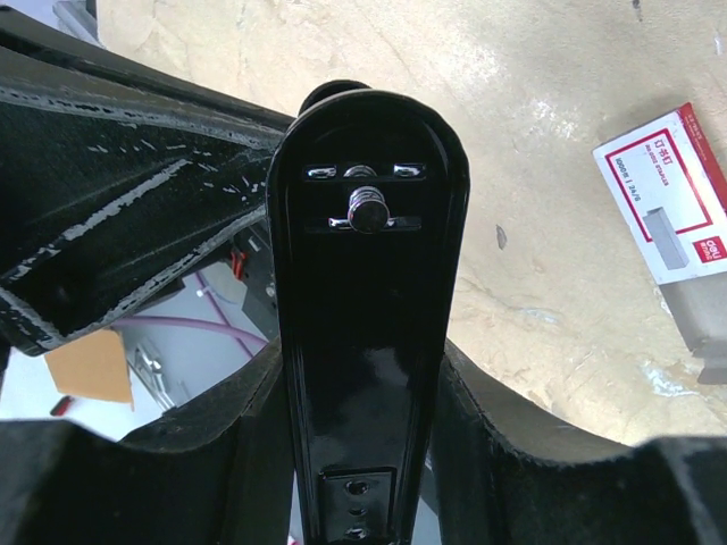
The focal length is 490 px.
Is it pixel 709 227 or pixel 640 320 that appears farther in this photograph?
pixel 640 320

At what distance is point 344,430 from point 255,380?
3.0cm

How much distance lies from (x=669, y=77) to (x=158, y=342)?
2.291 ft

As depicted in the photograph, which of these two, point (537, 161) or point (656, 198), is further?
point (537, 161)

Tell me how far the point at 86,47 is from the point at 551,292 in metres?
0.241

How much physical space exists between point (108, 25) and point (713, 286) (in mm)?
531

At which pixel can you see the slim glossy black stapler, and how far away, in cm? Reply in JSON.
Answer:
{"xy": [366, 273], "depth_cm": 9.8}

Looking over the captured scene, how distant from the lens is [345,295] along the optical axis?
10.0cm

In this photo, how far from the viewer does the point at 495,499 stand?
61 millimetres

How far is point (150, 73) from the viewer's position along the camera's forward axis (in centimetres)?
11.5

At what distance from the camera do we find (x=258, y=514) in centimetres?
7.6

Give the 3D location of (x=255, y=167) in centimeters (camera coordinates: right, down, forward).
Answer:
(-2.7, -2.6, 12.4)

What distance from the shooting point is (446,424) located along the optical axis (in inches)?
3.94

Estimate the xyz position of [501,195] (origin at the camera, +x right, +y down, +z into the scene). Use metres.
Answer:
(0.075, -0.042, 0.269)

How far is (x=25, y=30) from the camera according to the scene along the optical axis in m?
0.104

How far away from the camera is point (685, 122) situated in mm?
187

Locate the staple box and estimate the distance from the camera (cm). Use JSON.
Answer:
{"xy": [678, 216], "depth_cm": 20.0}

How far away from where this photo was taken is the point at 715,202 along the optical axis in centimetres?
18.9

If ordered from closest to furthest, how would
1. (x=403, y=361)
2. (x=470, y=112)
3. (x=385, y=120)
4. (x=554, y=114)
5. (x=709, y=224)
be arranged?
(x=385, y=120), (x=403, y=361), (x=709, y=224), (x=554, y=114), (x=470, y=112)
